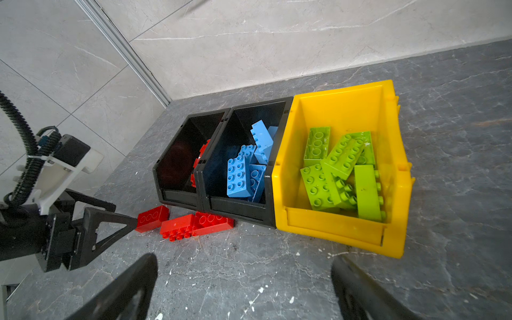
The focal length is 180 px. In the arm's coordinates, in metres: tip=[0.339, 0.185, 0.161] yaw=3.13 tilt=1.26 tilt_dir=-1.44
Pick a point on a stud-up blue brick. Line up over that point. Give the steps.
Stud-up blue brick: pixel (239, 183)
Spot straight below the gripper: (299, 302)
Gap right in the picture ≈ -0.049 m
Gap up in the picture ≈ 0.128 m
Picture right, in the arm's axes = (cos(yaw), sin(yaw)) = (cos(3.13), sin(3.13)) = (-1.000, 0.012)
Picture up, in the arm's axes = (-sin(yaw), cos(yaw)) = (-0.012, -1.000)
Move = gap right · picture right + gap up · picture up = -0.049 · (-1.000, 0.012) + 0.128 · (-0.012, -1.000) = (0.047, -0.129) m
New position = tip + move = (0.339, 0.185) + (0.047, -0.129) = (0.386, 0.056) m
Distance to move = √(0.047² + (-0.129)²) = 0.137 m
Already lined up (within 0.02 m)? 0.137 ≥ 0.02, so no
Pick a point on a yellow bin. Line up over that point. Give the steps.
Yellow bin: pixel (360, 108)
Spot straight below the gripper: (299, 302)
Gap right in the picture ≈ 0.136 m
Gap up in the picture ≈ 0.187 m
Picture right, in the arm's axes = (cos(yaw), sin(yaw)) = (cos(3.13), sin(3.13)) = (-1.000, 0.012)
Picture up, in the arm's axes = (-sin(yaw), cos(yaw)) = (-0.012, -1.000)
Move = gap right · picture right + gap up · picture up = 0.136 · (-1.000, 0.012) + 0.187 · (-0.012, -1.000) = (-0.138, -0.185) m
New position = tip + move = (0.339, 0.185) + (-0.138, -0.185) = (0.201, 0.000) m
Distance to move = √((-0.138)² + (-0.185)²) = 0.231 m
Already lined up (within 0.02 m)? 0.231 ≥ 0.02, so no
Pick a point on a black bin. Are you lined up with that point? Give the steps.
Black bin: pixel (271, 111)
Spot straight below the gripper: (299, 302)
Gap right in the picture ≈ 0.018 m (as if seen from straight overhead; perspective puts the point's pixel left of the landing spot)
Gap up in the picture ≈ 0.234 m
Picture right, in the arm's axes = (cos(yaw), sin(yaw)) = (cos(3.13), sin(3.13)) = (-1.000, 0.012)
Picture up, in the arm's axes = (-sin(yaw), cos(yaw)) = (-0.012, -1.000)
Move = gap right · picture right + gap up · picture up = 0.018 · (-1.000, 0.012) + 0.234 · (-0.012, -1.000) = (-0.021, -0.234) m
New position = tip + move = (0.339, 0.185) + (-0.021, -0.234) = (0.318, -0.049) m
Distance to move = √((-0.021)² + (-0.234)²) = 0.235 m
Lined up (within 0.02 m)? 0.235 ≥ 0.02, so no
